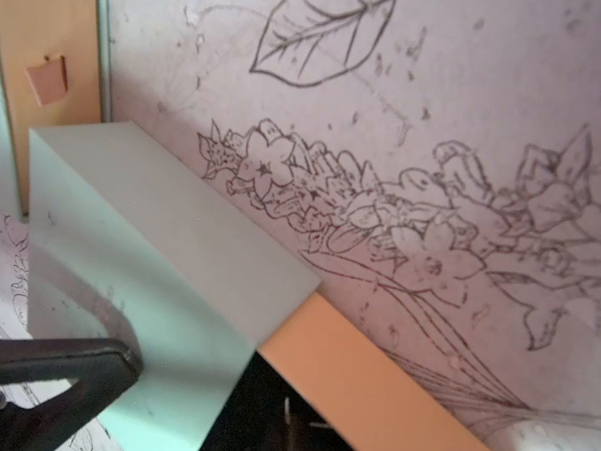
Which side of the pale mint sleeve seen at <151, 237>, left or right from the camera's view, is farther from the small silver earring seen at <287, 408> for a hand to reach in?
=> Left.
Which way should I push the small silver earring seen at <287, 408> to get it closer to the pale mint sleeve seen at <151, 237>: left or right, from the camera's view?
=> Left.
